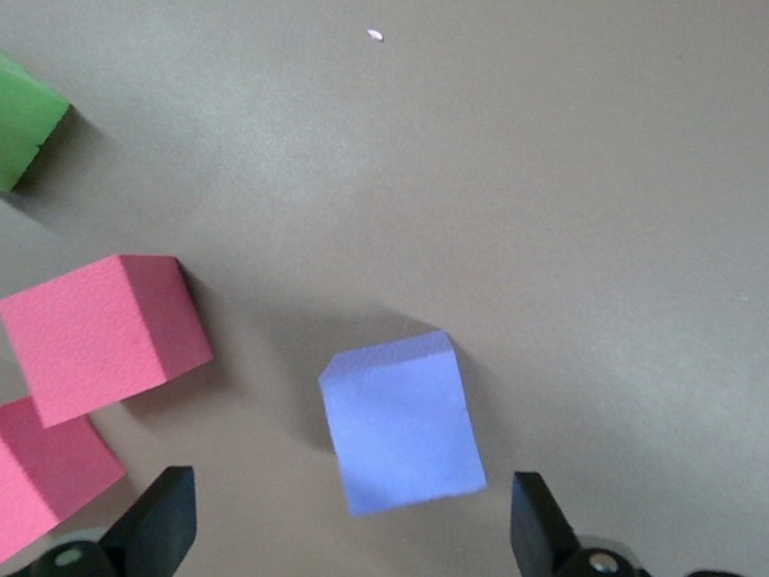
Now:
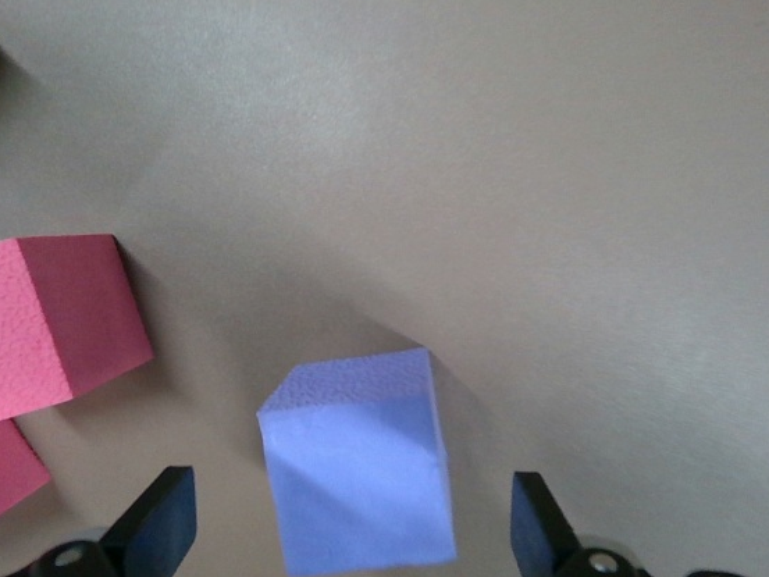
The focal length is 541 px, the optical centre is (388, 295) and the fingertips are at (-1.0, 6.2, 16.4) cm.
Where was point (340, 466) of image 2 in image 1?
[388, 417]
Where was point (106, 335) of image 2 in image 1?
[180, 336]
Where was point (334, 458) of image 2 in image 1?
[382, 410]
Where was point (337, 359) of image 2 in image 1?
[370, 345]
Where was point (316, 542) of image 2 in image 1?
[372, 485]
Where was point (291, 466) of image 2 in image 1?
[349, 420]
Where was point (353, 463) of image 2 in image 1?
[398, 414]
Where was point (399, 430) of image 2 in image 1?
[432, 384]
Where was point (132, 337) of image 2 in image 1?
[198, 339]
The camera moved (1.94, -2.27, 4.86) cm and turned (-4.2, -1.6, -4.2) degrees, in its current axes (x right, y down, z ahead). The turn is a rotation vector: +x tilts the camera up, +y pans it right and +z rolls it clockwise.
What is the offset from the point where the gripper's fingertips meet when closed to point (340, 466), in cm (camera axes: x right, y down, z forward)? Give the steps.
Match in image 1: (388, 417)
Lens distortion: small
Without the rotation = (388, 417) rotated by (4.2, 1.6, 4.2) degrees = (396, 376)
Parallax in y = 376 - 466 = -90 px
Pixels from centre = 376 - 295 = 81 px
Depth = (focal length · move down - pixels from centre · move ahead) / parallax = (541 · (-2.27) - 81 · 4.86) / (-90) = (-1228.07 - 393.66) / (-90) = -1621.73 / (-90) = 18.0 cm
Right of the camera = (x - centre x) · depth / focal length = (340 - 388) · 18.0 / 541 = -1.6 cm
Down from the camera = (y - centre y) · depth / focal length = (466 - 295) · 18.0 / 541 = 5.7 cm
Offset = (right, down, depth) - fingertips = (-1.6, 5.7, 18.0) - (-1.0, 6.2, 16.4) = (-0.6, -0.5, 1.6) cm
If I closed now, would that point be between the fingertips? no
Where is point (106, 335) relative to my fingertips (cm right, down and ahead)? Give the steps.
Match in image 1: (180, 336)
Lens distortion: small
Without the rotation = (180, 336) rotated by (4.2, 1.6, 4.2) degrees = (197, 281)
Parallax in x = 197 - 106 = 91 px
Pixels from centre = 197 - 388 = -191 px
Depth = (focal length · move right - pixels from centre · move ahead) / parallax = (541 · 1.94 - (-191) · 4.86) / 91 = (1049.54 - (-928.26)) / 91 = 1977.8 / 91 = 21.7 cm
Right of the camera ≈ -11.4 cm
Down from the camera ≈ 1.7 cm
Offset = (right, down, depth) - fingertips = (-11.4, 1.7, 21.7) - (-1.0, 6.2, 16.4) = (-10.4, -4.5, 5.3) cm
If I closed now, would that point be between the fingertips? no
